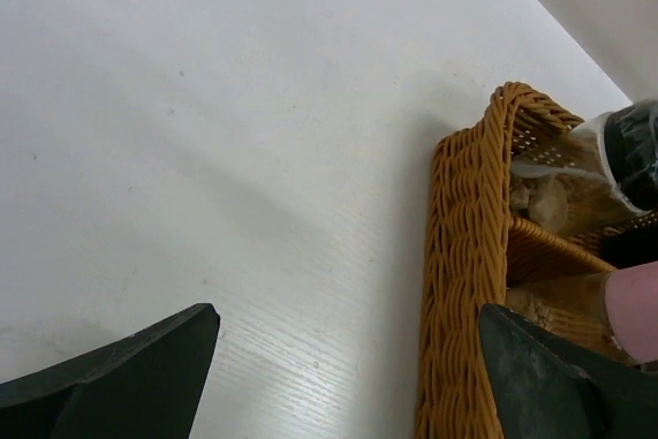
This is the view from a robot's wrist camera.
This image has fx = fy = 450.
- Sideways move to line up with the wicker tray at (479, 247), please.
- From here, 6.8 centimeters right.
- How far forward of the tool tip is the wicker tray, along the tool axis?
- Estimated 7.5 centimeters.
